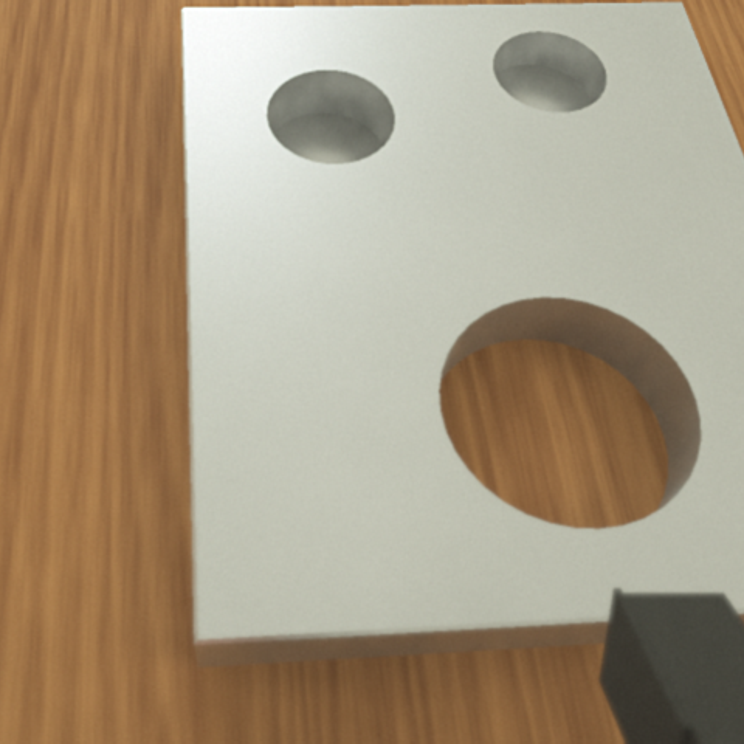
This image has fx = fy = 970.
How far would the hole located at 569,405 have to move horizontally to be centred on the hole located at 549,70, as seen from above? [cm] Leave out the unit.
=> 6.7
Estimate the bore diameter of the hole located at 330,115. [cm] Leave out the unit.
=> 2.2
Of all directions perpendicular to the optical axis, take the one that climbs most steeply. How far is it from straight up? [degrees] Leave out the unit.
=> 59
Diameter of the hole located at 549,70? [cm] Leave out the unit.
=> 2.0
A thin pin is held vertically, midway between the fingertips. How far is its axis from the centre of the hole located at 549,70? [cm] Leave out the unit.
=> 12.0
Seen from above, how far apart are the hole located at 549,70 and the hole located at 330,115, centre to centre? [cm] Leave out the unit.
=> 4.1
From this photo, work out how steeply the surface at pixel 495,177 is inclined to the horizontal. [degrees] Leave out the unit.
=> 0
